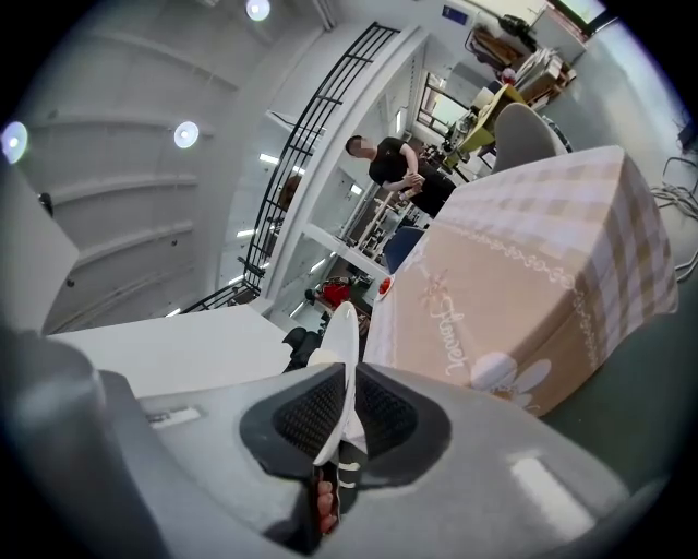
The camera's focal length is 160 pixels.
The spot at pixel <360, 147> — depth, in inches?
49.5
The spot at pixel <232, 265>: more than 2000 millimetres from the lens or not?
yes
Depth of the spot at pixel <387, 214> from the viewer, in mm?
2829
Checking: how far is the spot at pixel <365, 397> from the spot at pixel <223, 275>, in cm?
578.9
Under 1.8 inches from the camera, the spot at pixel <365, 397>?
no
